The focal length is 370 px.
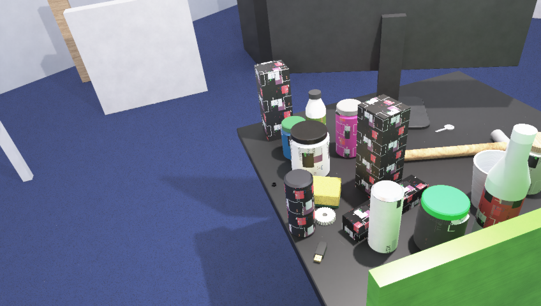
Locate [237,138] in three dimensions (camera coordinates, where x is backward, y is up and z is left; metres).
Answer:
(-2.223, 0.085, 0.199)

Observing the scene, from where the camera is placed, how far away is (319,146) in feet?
2.64

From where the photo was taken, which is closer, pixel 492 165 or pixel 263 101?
pixel 492 165

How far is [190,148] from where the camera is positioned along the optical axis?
2.19 metres

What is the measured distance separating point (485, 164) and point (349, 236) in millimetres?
309

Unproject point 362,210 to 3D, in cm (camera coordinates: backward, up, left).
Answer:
(-71.4, -11.0, -17.6)

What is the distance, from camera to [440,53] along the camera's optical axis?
0.94 metres

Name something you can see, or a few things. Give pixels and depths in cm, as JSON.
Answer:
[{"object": "can", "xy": [385, 216], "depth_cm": 62.1}, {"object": "jar", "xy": [310, 147], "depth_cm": 80.3}, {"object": "box", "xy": [274, 96], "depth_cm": 94.4}]

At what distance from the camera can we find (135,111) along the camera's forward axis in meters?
2.66

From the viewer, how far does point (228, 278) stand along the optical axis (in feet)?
4.67

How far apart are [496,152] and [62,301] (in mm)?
1521

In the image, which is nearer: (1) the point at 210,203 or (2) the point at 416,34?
(2) the point at 416,34

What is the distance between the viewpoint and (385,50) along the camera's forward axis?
93.3 cm

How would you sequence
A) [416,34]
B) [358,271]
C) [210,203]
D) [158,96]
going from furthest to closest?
[158,96]
[210,203]
[416,34]
[358,271]

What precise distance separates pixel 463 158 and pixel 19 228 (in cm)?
191.2

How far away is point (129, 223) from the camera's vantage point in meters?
1.73

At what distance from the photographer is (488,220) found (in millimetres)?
635

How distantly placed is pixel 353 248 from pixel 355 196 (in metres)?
0.14
